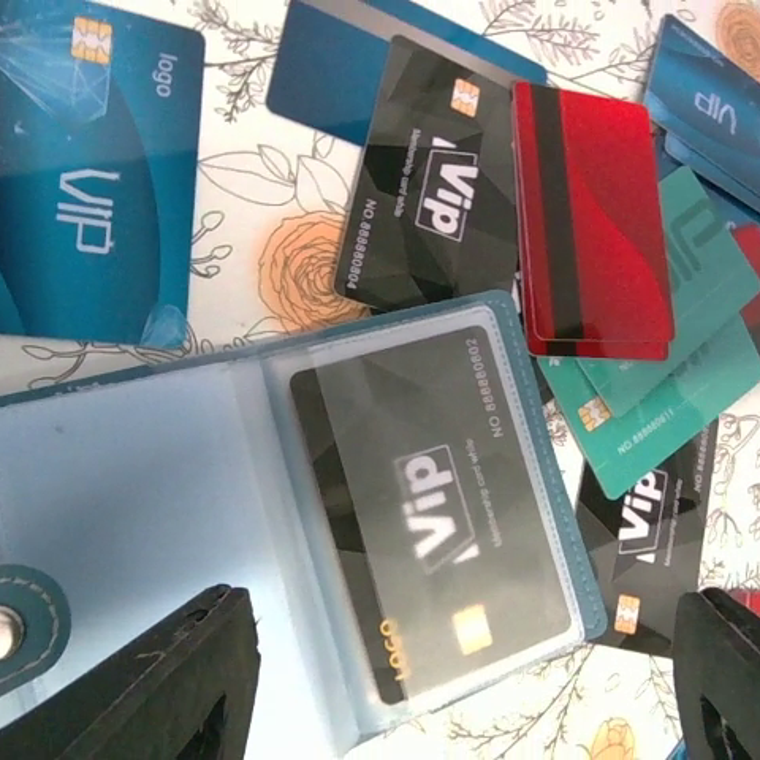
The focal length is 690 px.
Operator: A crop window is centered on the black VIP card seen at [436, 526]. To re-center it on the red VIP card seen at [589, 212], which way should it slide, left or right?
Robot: Right.
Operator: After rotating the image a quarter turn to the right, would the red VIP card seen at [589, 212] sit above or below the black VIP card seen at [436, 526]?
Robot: Below.
